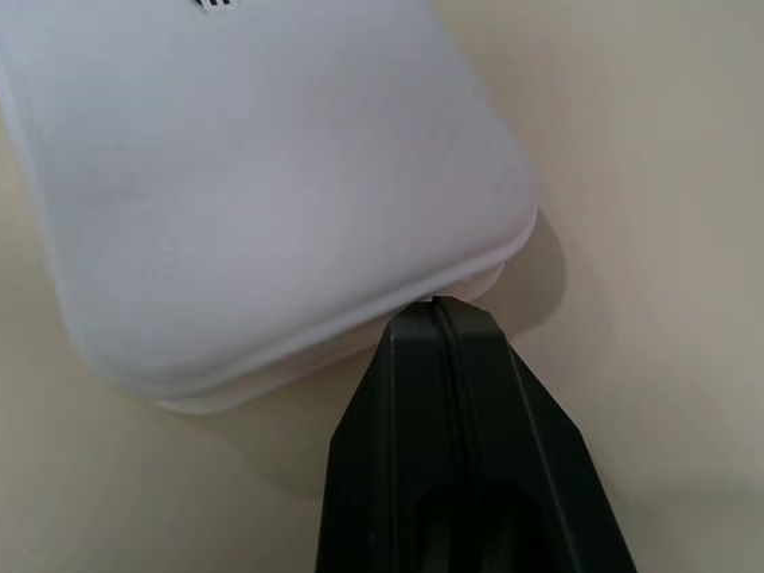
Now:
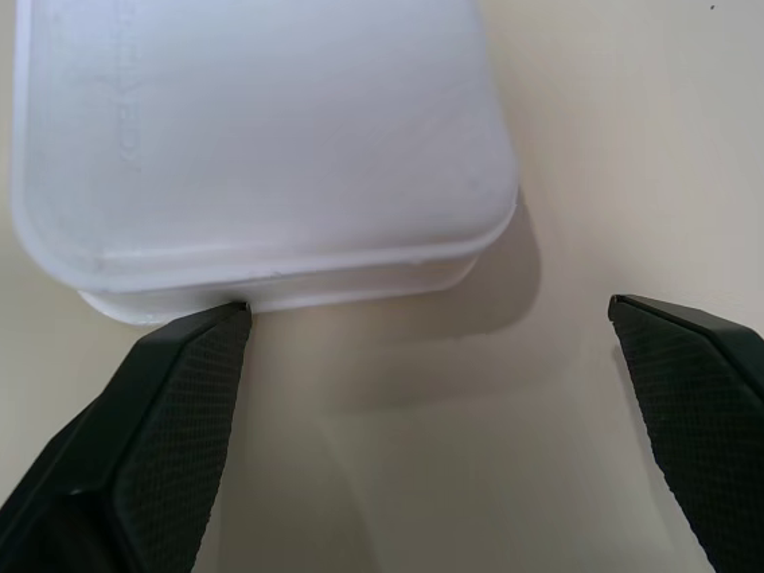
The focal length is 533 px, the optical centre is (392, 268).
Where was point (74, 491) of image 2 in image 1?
on the gripper
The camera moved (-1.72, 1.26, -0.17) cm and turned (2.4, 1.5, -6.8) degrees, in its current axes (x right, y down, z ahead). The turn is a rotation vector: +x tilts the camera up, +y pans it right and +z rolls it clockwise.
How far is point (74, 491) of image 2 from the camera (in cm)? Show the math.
In image 1: it moves with the camera, so can't triangulate
Estimated depth ≈ 5.4 cm
